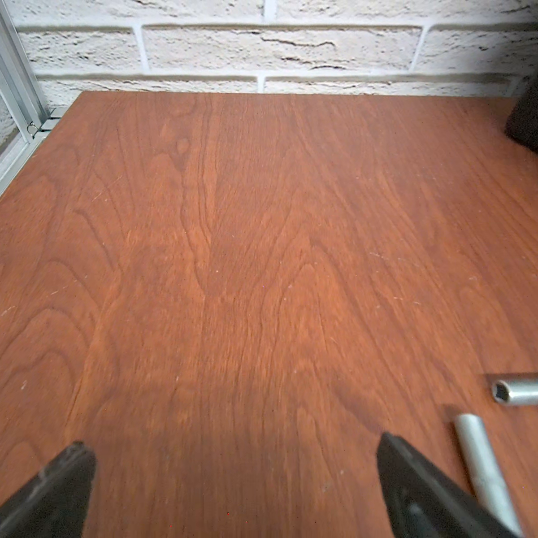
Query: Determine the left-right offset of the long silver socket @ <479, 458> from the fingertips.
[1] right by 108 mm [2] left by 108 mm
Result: [1]
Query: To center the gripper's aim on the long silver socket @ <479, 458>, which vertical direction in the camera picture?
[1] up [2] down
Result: [2]
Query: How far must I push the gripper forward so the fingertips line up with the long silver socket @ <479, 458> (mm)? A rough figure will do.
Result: 23 mm
